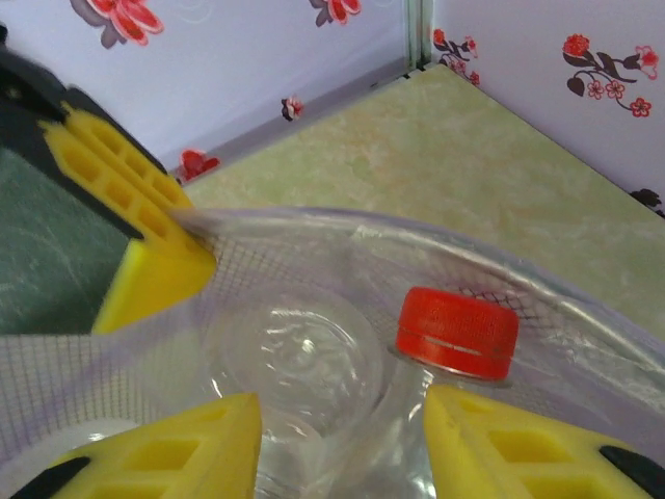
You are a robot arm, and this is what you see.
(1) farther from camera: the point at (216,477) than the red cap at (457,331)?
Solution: no
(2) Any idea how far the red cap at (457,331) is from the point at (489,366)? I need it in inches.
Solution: 0.4
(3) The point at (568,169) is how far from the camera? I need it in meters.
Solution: 0.468
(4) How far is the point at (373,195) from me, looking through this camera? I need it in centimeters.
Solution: 49.8
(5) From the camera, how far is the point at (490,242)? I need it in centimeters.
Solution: 43.3
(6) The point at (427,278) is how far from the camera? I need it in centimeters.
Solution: 12.1
